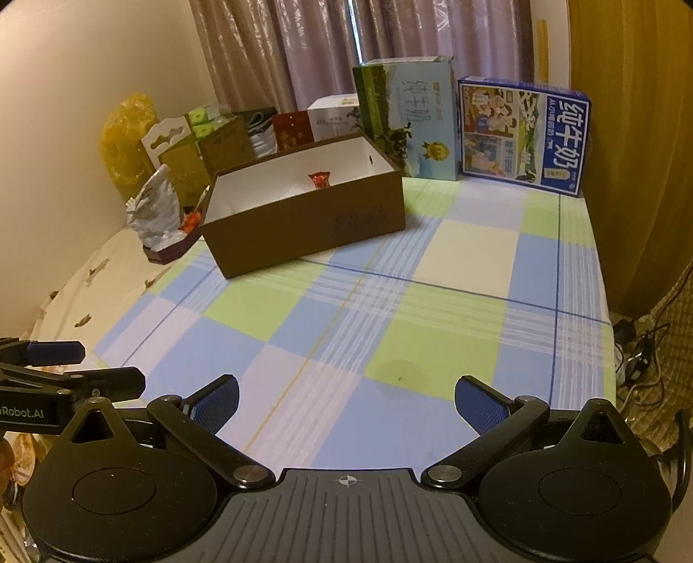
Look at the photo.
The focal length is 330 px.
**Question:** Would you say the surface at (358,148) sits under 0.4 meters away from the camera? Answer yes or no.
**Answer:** No

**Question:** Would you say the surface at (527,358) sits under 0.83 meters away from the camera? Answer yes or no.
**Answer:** Yes

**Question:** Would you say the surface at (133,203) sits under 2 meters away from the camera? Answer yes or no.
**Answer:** Yes

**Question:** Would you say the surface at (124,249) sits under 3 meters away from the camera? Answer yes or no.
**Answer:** Yes

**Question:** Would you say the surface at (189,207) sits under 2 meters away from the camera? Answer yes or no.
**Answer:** Yes

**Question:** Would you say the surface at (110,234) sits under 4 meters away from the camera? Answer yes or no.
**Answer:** Yes

